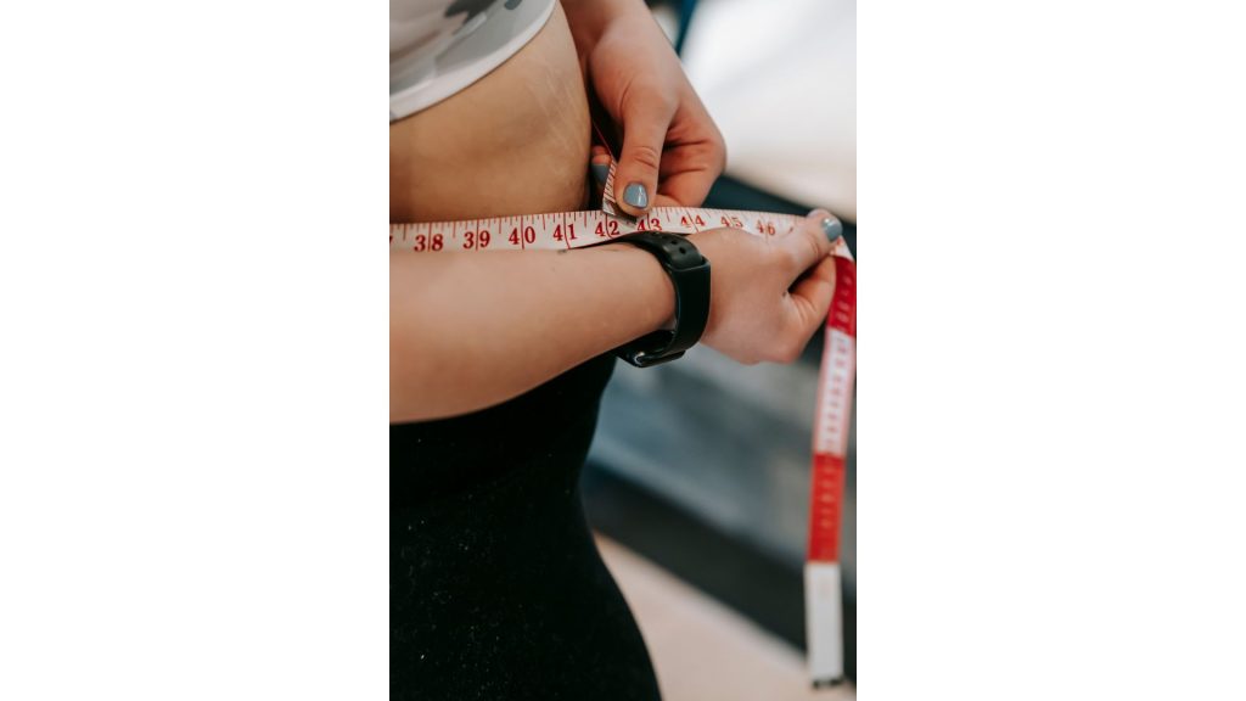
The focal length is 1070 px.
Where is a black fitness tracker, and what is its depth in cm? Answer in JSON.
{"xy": [685, 298], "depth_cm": 55.3}
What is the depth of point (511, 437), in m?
0.546
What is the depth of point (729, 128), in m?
0.651
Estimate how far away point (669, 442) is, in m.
0.682
